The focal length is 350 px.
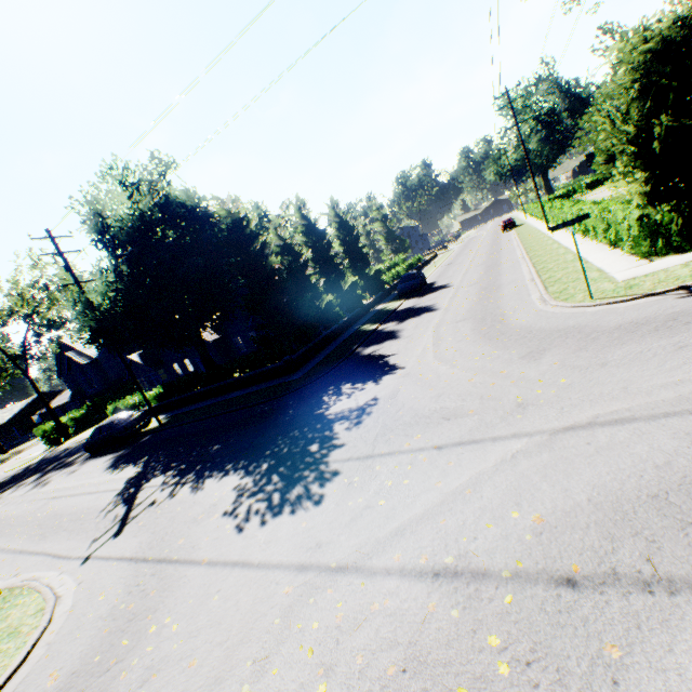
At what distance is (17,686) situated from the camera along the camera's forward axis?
5.43m

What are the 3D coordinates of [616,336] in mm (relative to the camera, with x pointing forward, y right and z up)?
(7844, 6140, 208)

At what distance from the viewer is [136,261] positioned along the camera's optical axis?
19.0 metres

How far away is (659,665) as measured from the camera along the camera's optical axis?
2711 mm

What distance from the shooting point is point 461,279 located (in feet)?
83.8

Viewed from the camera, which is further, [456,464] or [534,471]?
[456,464]

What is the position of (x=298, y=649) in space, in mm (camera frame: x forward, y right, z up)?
(4070, -553, -3568)

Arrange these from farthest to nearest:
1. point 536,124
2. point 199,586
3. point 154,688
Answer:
1. point 536,124
2. point 199,586
3. point 154,688

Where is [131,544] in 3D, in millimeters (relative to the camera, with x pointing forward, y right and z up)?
(8273, -5132, -4744)

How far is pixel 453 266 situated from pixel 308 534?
3421cm

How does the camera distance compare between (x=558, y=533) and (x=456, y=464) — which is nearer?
(x=558, y=533)

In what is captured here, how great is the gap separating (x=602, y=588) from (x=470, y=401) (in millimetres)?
4660

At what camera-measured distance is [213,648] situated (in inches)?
180

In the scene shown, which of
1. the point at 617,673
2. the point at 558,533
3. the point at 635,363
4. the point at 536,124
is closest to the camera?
the point at 617,673

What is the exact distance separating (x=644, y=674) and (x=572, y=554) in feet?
3.69

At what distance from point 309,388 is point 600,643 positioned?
1229cm

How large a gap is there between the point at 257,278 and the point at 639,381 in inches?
756

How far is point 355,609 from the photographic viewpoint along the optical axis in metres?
4.25

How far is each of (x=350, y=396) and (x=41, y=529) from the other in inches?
465

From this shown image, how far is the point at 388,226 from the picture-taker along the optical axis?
76438 mm

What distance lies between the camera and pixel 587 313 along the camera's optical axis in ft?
32.2

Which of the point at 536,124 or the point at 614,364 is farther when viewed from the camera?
the point at 536,124

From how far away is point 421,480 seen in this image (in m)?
6.01
